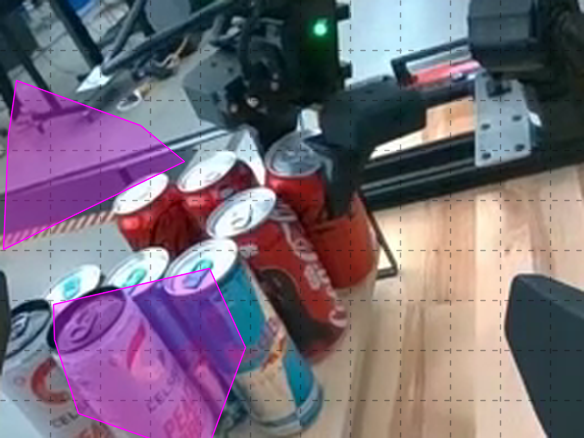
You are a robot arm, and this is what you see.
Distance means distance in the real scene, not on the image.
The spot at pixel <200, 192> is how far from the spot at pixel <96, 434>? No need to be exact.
20 cm.

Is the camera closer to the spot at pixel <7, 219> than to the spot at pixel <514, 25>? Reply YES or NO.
NO.

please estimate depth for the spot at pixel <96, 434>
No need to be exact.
45 cm.

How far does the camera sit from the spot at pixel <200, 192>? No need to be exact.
57 cm.

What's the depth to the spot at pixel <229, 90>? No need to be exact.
45 cm.

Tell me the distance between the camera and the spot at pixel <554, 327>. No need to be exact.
10 cm.

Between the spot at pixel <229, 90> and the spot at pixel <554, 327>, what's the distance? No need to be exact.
37 cm.

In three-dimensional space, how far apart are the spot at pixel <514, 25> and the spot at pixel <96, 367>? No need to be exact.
42 cm.

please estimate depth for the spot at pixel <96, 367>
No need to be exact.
40 cm.

